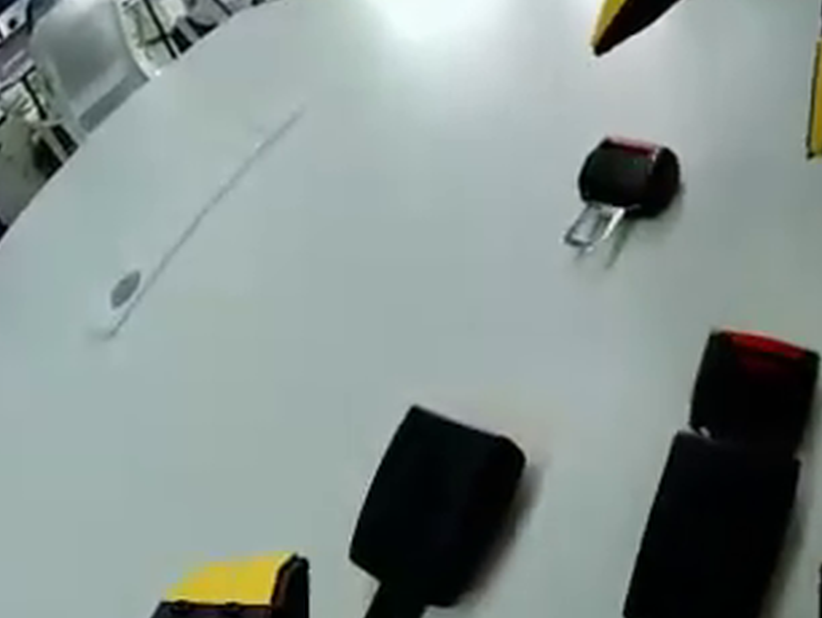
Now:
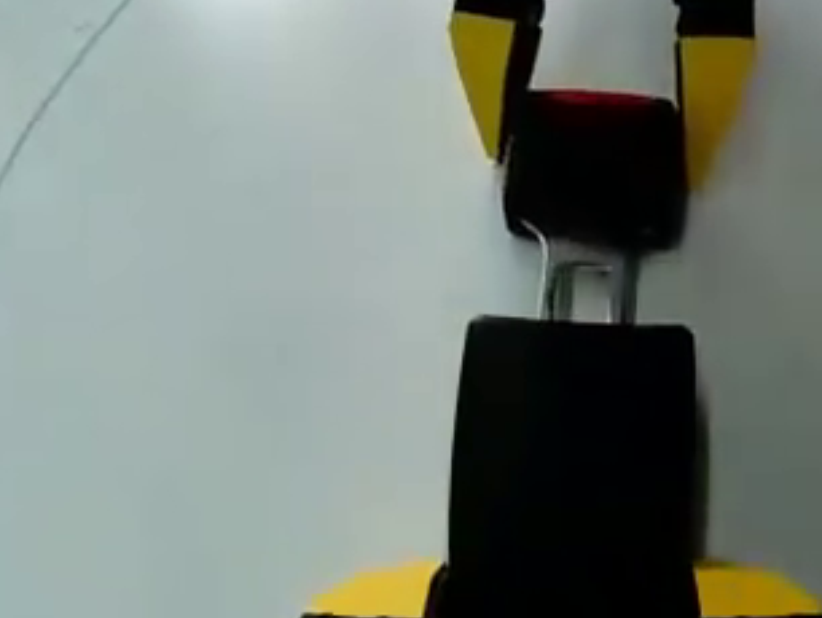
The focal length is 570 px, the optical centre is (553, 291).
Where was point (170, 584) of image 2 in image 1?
[241, 500]
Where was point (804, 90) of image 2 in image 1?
[722, 273]
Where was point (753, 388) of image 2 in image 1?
[576, 474]
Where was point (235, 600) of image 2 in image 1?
[272, 515]
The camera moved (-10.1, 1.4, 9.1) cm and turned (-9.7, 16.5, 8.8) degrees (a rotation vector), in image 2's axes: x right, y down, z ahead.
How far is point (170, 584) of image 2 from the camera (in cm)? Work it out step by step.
In image 1: (241, 500)
Lens distortion: too large to triangulate
Depth by eye ≈ 11.6 cm
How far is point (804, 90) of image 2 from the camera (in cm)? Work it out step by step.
In image 1: (722, 273)
Lens distortion: too large to triangulate
Depth by eye ≈ 19.8 cm
